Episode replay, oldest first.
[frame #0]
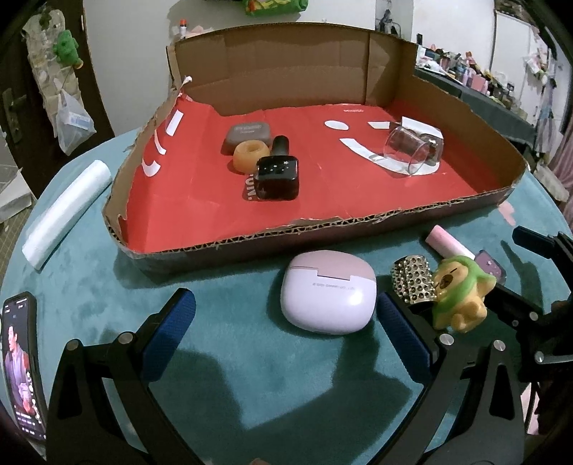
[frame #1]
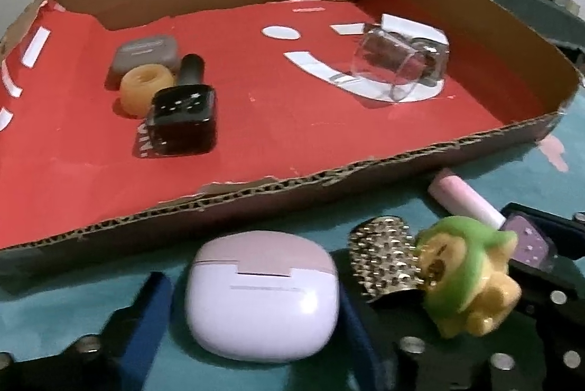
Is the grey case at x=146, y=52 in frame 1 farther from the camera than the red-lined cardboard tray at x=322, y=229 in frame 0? yes
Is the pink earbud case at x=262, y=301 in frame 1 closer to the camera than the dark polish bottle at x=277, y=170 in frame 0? yes
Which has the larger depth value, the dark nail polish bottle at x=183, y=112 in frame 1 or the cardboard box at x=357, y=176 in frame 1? the dark nail polish bottle
